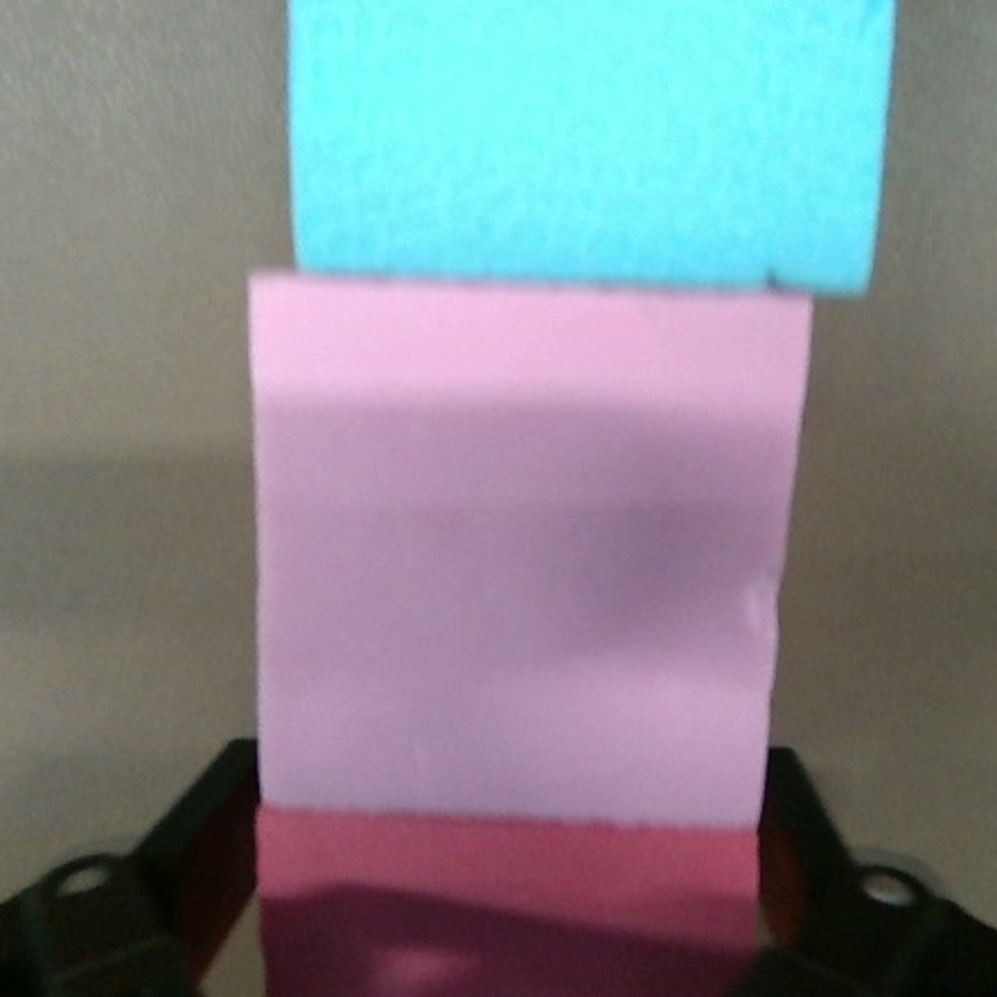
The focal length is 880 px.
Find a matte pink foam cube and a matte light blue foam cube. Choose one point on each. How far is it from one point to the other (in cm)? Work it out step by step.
Matte pink foam cube: pixel (517, 569), depth ≈ 10.1 cm
Matte light blue foam cube: pixel (598, 95), depth ≈ 8.9 cm
Gap across the image ≈ 5.1 cm
Depth gap = 10.1 − 8.9 = 1.2 cm
Straight-line distance = √(gap across the image² + depth gap²) = √(5.1² + 1.2²) = 5.2 cm
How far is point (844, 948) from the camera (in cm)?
9.3
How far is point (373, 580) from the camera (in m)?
0.102
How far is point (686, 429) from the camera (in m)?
0.097
